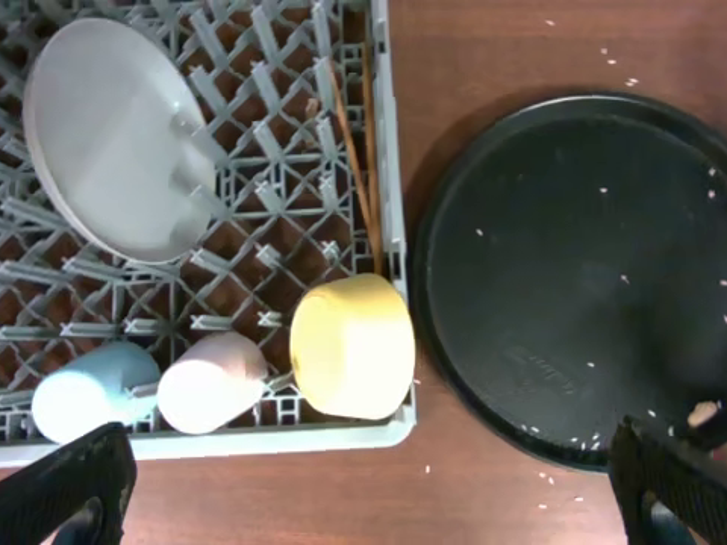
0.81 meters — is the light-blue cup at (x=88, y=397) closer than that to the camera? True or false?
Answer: True
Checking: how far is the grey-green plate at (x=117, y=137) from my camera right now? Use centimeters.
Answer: About 39.5 centimeters
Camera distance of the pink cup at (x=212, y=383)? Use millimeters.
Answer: About 371 millimeters
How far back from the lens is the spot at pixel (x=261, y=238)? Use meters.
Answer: About 0.488 meters
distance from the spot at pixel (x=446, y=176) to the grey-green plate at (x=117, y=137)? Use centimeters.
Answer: About 29.4 centimeters
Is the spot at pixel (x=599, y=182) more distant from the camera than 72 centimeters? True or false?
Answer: False
